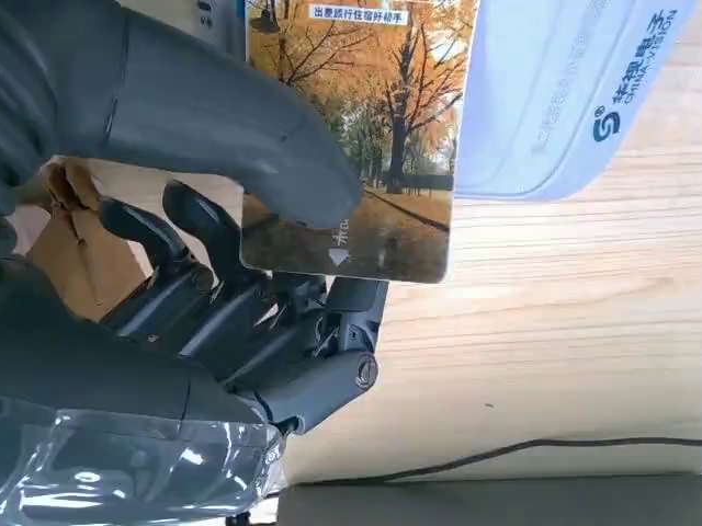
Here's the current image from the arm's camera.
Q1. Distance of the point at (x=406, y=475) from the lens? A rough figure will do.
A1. Its depth is about 37 cm.

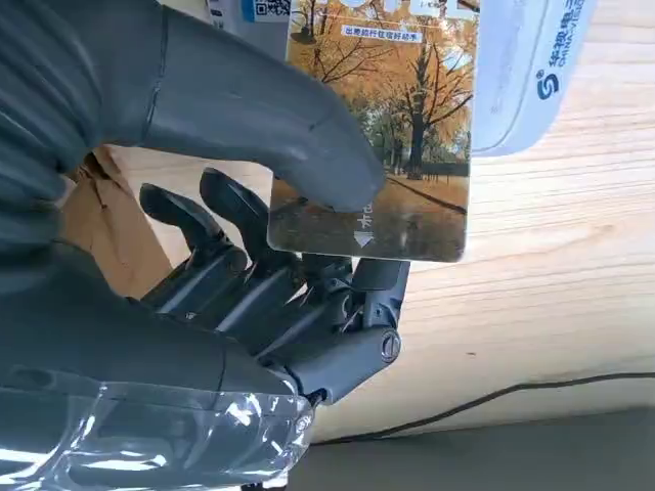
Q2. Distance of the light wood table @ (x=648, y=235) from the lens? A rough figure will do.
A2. Its depth is about 23 cm.

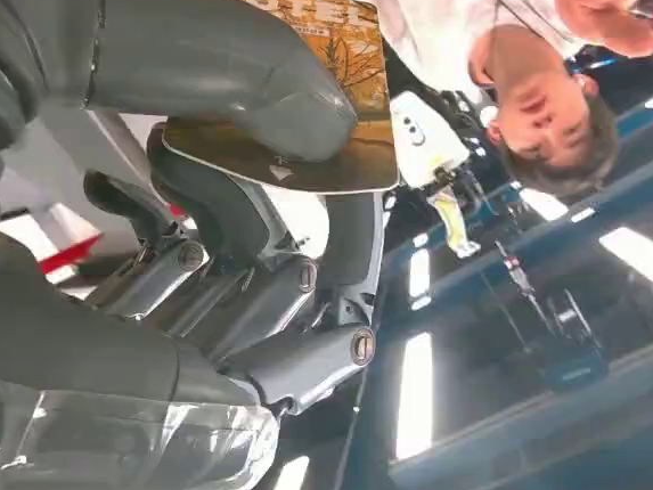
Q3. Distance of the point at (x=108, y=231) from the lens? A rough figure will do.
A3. Its depth is about 141 cm.

